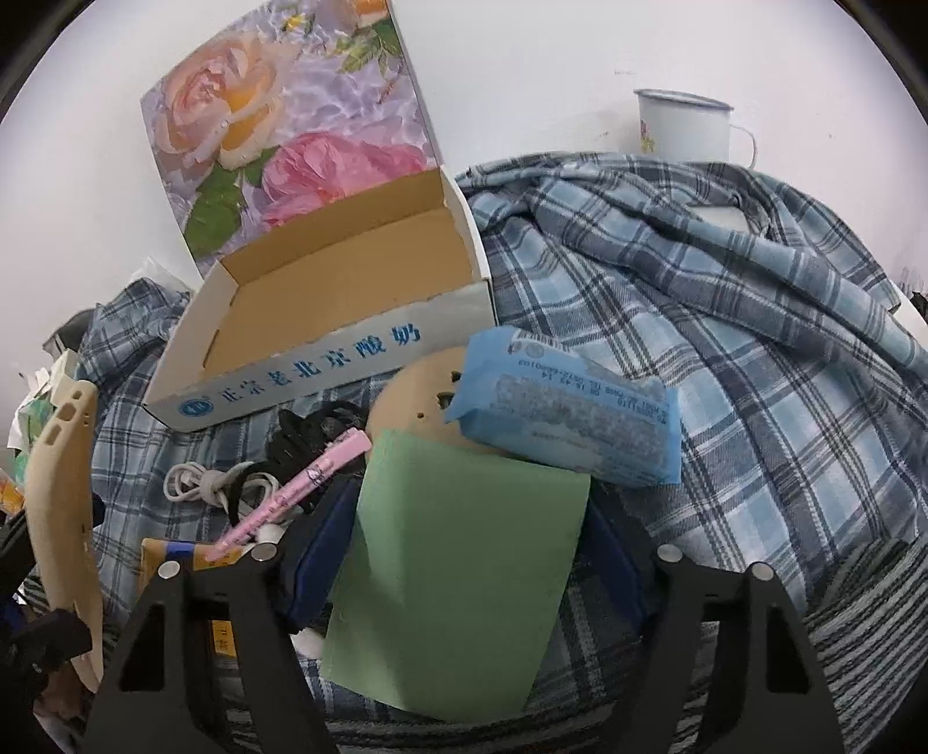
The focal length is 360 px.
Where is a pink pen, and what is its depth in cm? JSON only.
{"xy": [296, 493], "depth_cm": 12.1}
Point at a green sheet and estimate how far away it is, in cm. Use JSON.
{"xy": [457, 569], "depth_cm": 9.7}
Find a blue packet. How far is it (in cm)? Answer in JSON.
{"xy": [569, 418], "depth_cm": 10.6}
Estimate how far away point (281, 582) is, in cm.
6.5
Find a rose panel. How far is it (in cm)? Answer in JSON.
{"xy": [278, 121], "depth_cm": 22.8}
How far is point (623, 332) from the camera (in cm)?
16.6
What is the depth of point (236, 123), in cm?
22.0
